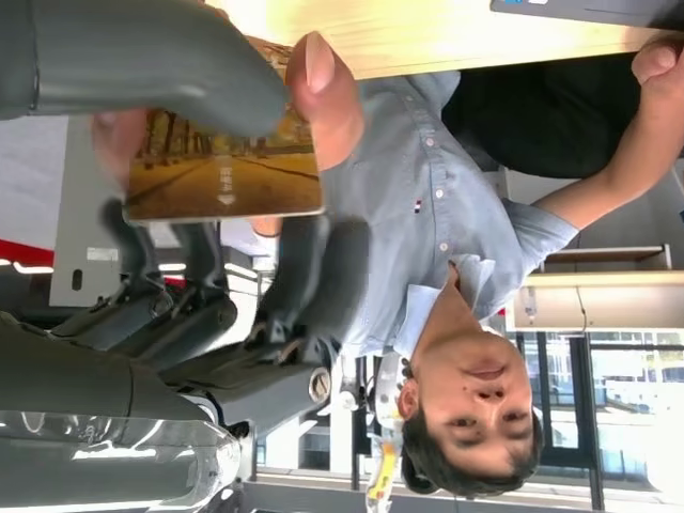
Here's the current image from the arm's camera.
So how far is the spot at column 432, row 233 from the spot at column 456, row 236? Answer in cm. No need to be exact. Format: JSON
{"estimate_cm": 3}
Give the depth of the spot at column 519, row 461 relative to the camera. Answer in cm. No need to be exact. Format: JSON
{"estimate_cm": 54}
From this vantage point, how far off is the spot at column 446, row 190? Answer in cm. No need to be exact. Format: JSON
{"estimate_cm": 62}
Tell me the distance from the viewpoint to the spot at column 456, row 236. Answer in cm. No need to be exact. Format: JSON
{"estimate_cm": 62}
